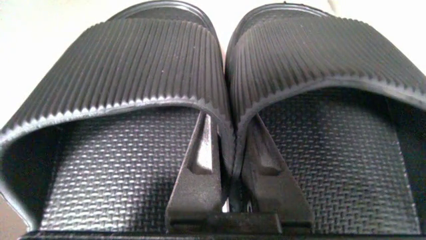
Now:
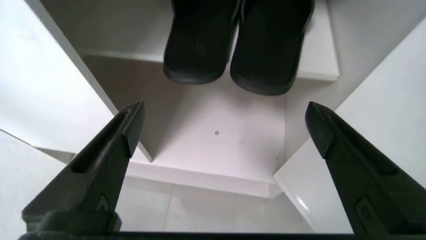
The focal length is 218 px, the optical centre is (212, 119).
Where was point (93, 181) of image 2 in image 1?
on the gripper
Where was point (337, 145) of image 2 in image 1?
on the gripper
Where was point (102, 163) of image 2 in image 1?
on the gripper
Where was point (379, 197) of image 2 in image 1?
on the gripper
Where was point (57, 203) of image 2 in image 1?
on the gripper
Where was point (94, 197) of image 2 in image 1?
on the gripper
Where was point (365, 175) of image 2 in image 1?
on the gripper
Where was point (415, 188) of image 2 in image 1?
on the gripper
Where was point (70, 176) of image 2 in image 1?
on the gripper
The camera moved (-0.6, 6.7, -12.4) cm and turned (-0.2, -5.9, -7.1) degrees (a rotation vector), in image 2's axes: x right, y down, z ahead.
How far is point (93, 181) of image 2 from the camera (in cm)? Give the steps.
In image 1: it moves with the camera, so can't triangulate
Depth ≈ 7.1 cm
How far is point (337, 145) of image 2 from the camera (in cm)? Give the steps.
In image 1: it moves with the camera, so can't triangulate
Depth ≈ 9.6 cm
